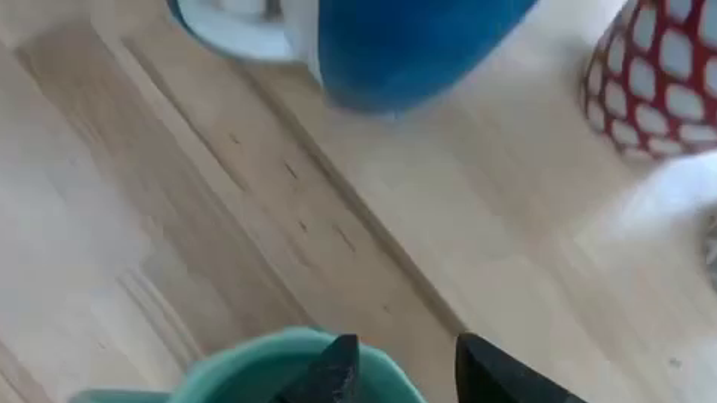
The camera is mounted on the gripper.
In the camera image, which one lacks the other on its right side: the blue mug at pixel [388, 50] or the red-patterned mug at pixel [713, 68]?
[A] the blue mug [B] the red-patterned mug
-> [B] the red-patterned mug
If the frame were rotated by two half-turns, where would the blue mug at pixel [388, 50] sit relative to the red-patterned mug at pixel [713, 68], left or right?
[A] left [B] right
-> [A] left
